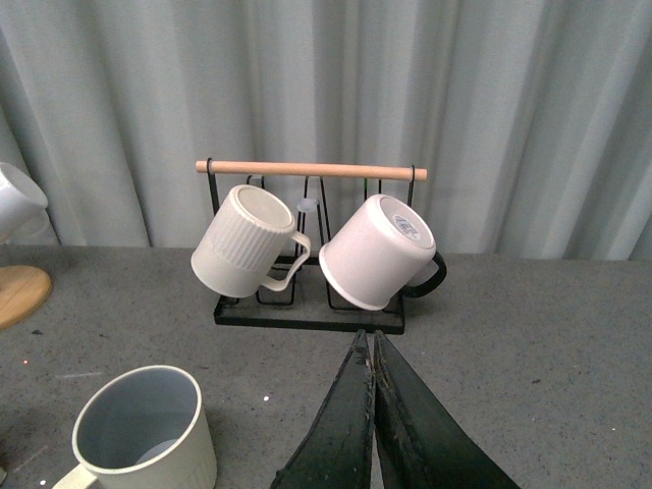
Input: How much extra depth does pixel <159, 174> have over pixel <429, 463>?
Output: Around 51.7 cm.
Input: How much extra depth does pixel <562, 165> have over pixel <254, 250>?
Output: Around 15.5 cm.
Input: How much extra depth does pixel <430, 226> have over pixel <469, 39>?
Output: Around 14.6 cm.
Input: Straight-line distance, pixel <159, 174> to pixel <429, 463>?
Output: Around 59.2 cm.
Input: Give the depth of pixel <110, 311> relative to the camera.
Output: Around 50.1 cm.
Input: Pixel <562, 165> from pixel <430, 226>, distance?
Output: Around 20.0 cm.
